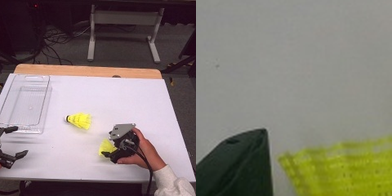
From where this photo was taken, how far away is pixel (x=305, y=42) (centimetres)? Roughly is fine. It's roughly 18 cm from the lens.
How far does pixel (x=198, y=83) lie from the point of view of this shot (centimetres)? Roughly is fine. Pixel (x=198, y=83) sits about 17 cm away.
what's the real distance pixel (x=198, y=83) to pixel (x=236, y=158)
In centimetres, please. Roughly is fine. Approximately 10 cm.
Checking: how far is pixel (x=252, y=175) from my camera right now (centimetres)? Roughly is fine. It's 8 cm away.
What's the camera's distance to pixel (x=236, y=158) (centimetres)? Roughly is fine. The camera is 8 cm from pixel (x=236, y=158).
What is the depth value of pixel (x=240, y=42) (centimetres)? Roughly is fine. The depth is 18 cm.
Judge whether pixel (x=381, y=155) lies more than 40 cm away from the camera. No.
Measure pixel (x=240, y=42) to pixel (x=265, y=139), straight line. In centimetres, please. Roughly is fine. 10 cm or so.
